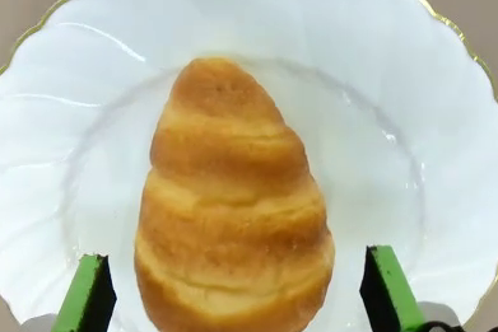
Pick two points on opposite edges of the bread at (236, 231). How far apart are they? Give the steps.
True size ~ 6.6 cm
Edge pixels: (140, 217), (333, 246)
Size in pixels = sqrt((333 - 140)**2 + (246 - 217)**2) = 195 px
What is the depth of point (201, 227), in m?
0.134
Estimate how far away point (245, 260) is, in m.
0.133
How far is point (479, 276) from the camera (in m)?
0.168
